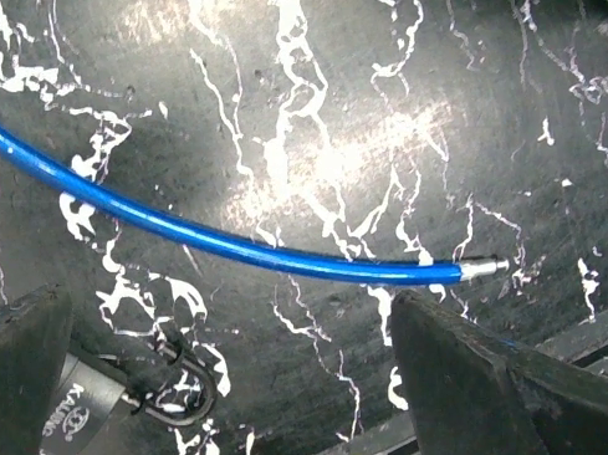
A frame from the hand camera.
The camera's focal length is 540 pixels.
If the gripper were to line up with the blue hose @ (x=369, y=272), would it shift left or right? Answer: right
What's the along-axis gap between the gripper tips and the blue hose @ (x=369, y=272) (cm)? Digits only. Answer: 9
